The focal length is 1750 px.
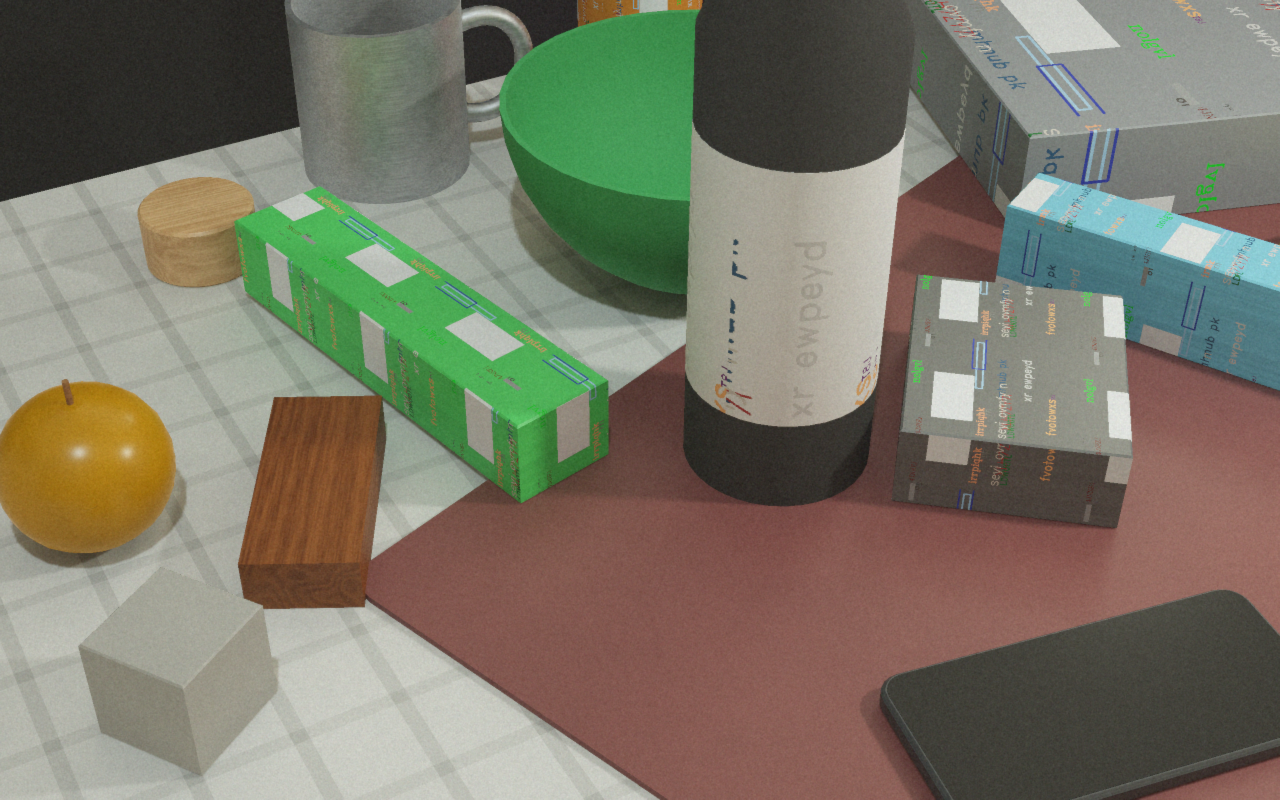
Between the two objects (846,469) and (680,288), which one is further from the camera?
(680,288)

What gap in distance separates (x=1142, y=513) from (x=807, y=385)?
0.15m

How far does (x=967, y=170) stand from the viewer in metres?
0.90

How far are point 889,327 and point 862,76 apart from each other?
0.731 ft

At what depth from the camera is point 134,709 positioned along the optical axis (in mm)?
578

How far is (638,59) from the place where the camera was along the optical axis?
0.87m

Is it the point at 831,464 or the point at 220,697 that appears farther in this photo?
the point at 831,464

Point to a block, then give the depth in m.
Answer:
(314, 503), 0.658 m

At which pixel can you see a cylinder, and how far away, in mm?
(194,230), 797 mm

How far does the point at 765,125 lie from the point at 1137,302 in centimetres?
25.4

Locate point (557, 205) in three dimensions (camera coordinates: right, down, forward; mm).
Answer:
(-35, -84, 753)

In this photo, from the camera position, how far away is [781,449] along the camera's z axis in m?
0.67

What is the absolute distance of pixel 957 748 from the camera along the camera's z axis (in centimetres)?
58.0

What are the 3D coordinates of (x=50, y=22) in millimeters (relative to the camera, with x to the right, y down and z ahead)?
(-345, -221, 1026)

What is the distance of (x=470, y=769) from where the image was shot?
0.59 meters

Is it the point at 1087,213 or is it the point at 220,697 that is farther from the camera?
the point at 1087,213

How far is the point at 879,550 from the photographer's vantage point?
669 millimetres

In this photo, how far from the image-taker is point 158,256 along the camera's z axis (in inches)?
31.73

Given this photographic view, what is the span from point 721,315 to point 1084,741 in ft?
0.65
